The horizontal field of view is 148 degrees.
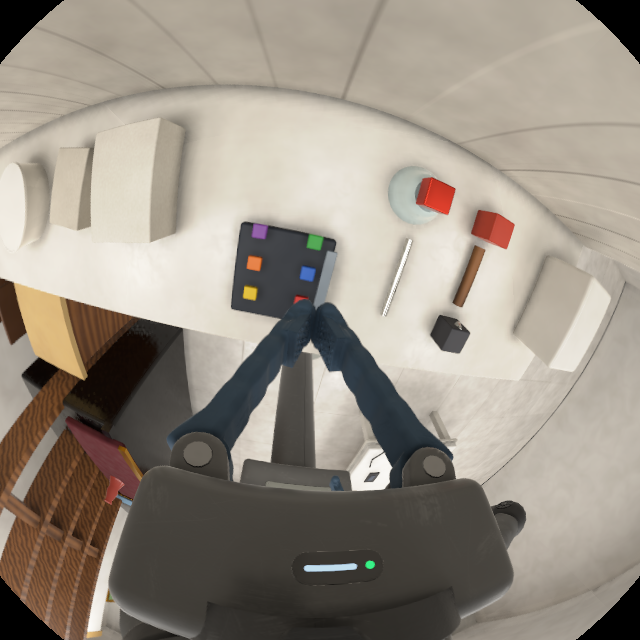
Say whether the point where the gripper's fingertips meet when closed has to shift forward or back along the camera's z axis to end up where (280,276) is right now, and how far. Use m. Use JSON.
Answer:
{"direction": "forward", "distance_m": 0.279}

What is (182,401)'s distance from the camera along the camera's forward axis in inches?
65.78

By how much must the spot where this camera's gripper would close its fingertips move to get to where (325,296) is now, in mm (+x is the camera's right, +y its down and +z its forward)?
(15, -45, 295)

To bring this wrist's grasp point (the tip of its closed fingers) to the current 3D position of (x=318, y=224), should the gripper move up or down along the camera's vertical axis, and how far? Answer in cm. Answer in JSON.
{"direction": "up", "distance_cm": 17.8}

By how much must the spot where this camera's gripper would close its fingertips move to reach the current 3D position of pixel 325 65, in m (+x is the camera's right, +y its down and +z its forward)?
(0.012, -0.348, 0.032)

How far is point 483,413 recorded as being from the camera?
2206mm

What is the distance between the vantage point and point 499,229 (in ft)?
1.229

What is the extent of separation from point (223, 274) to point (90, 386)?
3.752 ft

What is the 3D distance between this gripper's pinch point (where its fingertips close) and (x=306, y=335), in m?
0.020

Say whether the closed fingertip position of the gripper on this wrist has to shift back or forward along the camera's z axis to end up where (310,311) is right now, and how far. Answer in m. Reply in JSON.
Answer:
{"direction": "back", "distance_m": 0.020}

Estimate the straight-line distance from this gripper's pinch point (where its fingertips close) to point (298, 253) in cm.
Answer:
28.9

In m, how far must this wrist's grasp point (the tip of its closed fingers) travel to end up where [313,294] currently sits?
0.304

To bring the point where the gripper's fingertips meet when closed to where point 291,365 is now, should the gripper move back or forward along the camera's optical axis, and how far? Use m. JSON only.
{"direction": "back", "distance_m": 0.033}

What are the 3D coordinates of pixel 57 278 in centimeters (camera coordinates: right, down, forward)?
(-78.5, -12.4, 42.9)

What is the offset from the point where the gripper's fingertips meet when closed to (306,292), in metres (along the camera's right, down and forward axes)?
(-0.021, -0.053, 0.297)

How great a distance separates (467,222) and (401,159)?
7.71 inches

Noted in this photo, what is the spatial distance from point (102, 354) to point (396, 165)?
1662 millimetres

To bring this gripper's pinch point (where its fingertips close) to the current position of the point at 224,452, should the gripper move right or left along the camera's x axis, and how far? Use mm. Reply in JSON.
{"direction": "left", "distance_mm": 24}

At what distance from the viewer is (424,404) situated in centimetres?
201.9

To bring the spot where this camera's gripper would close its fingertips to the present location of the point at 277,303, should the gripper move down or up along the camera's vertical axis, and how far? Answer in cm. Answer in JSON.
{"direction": "up", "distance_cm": 3.3}
